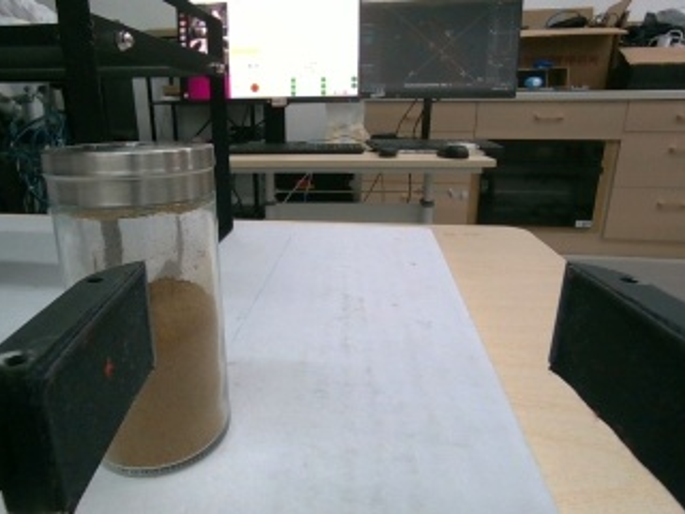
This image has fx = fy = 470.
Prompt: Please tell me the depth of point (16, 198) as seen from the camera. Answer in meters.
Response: 1.92

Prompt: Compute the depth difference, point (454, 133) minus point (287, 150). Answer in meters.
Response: 0.99

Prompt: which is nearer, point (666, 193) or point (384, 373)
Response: point (384, 373)

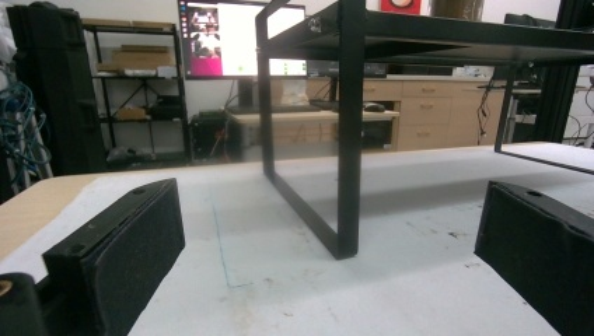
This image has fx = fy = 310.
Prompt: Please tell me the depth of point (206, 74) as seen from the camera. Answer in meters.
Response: 1.45

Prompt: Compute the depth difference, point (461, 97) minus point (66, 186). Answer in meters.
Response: 2.59

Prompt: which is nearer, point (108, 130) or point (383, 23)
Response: point (383, 23)

